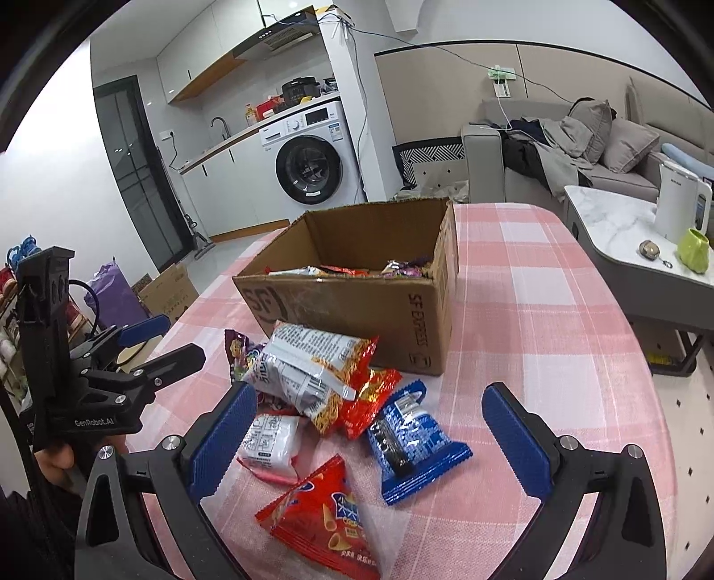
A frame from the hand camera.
the white noodle packet seen at column 313, row 362 depth value: 17.6 centimetres.
the red cone-snack packet seen at column 326, row 513 depth (from camera): 11.5 centimetres.
the white noodle packet seen at column 313, row 362–the blue packet seen at column 411, row 442 distance: 8.2 centimetres.
3D dist the point at column 382, row 443 to the point at column 333, row 416: 3.7 centimetres.
the small white packet seen at column 272, row 442 depth estimate: 17.0 centimetres.
the blue packet seen at column 411, row 442 depth value: 15.6 centimetres.
